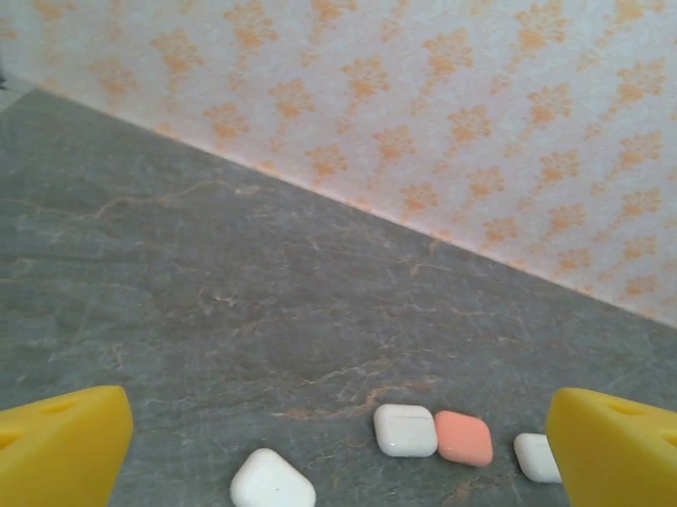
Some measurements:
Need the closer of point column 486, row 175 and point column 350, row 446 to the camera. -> point column 350, row 446
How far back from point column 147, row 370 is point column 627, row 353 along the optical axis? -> ~0.282 m
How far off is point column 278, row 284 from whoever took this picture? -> ~0.444 m
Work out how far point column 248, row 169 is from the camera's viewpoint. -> ~0.552 m
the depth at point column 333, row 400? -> ~0.381 m
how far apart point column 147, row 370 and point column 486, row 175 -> ~0.476 m
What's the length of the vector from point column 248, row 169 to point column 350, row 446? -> ~0.363 m
